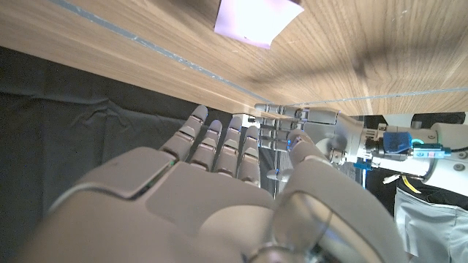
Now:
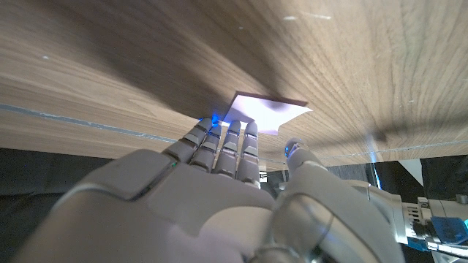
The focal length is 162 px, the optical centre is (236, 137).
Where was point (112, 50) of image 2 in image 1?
out of view
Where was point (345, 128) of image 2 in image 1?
[337, 52]
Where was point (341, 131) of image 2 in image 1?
[334, 57]
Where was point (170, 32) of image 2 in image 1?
out of view
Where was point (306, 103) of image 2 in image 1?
[300, 1]
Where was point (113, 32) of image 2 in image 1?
out of view
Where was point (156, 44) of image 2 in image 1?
out of view
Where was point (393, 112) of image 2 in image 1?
[386, 31]
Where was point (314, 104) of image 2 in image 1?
[308, 4]
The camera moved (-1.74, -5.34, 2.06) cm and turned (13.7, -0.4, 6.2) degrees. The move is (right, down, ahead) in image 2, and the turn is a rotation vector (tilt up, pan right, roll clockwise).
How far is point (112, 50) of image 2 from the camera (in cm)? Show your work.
Match in image 1: out of view, so can't triangulate
Estimated depth ≈ 9.8 cm
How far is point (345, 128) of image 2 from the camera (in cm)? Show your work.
Match in image 1: (337, 52)
Lens distortion: small, but non-square pixels can throw off triangulation
Estimated depth ≈ 21.3 cm
